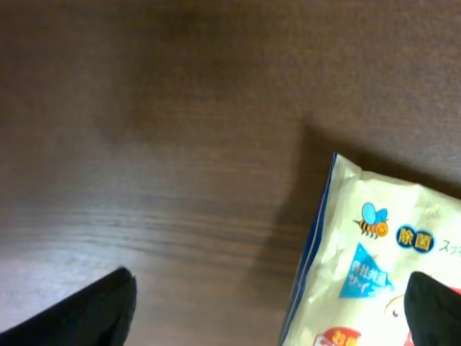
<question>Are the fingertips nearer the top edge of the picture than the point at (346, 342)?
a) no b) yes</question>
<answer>b) yes</answer>
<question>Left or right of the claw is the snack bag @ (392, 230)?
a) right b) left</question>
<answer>a) right</answer>
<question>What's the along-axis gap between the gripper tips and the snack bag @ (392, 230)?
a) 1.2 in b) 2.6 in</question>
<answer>b) 2.6 in</answer>
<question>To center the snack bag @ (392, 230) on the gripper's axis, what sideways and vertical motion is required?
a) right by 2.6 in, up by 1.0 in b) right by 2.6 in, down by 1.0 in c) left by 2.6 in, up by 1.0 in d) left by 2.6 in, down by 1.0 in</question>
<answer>b) right by 2.6 in, down by 1.0 in</answer>
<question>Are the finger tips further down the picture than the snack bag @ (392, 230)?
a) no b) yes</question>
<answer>b) yes</answer>
